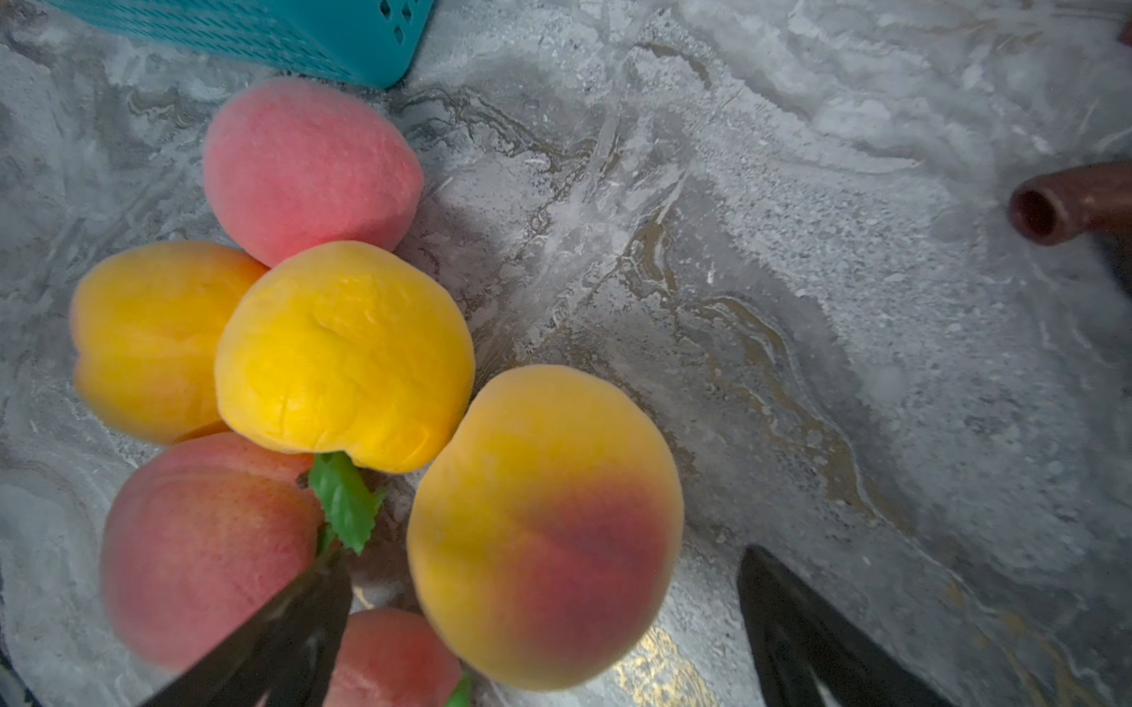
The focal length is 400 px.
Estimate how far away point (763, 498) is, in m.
0.14
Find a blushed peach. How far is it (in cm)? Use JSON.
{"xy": [544, 525], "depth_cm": 8.8}
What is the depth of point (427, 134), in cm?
20.1
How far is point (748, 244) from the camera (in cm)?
15.2
